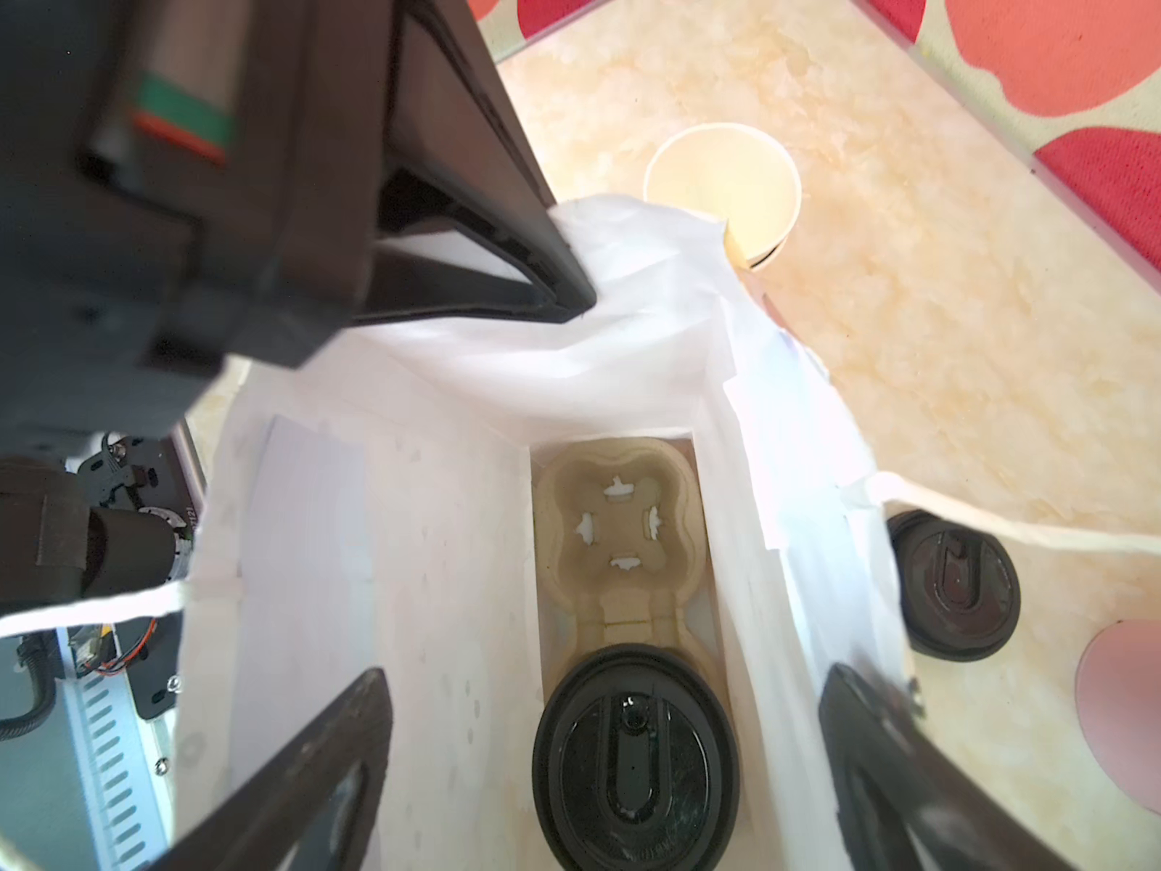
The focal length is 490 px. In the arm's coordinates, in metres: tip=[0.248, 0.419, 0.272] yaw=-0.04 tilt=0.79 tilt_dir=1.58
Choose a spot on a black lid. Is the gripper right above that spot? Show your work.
Black lid: pixel (961, 594)
Going straight down, the gripper lands at: (621, 625)
Gap right in the image ≈ 0.213 m
Gap up in the image ≈ 0.021 m
Image right, in the arm's axes = (cos(yaw), sin(yaw)) = (cos(-0.04), sin(-0.04)) = (0.999, -0.040)
Image up, in the arm's axes = (-sin(yaw), cos(yaw)) = (0.040, 0.999)
Move = gap right · image right + gap up · image up = 0.213 · (0.999, -0.040) + 0.021 · (0.040, 0.999) = (0.214, 0.012) m
Target = tip + move = (0.248, 0.419) + (0.214, 0.012) = (0.462, 0.431) m
Distance to move = √(0.214² + 0.012²) = 0.214 m
Lined up (within 0.02 m)? 0.214 ≥ 0.02, so no
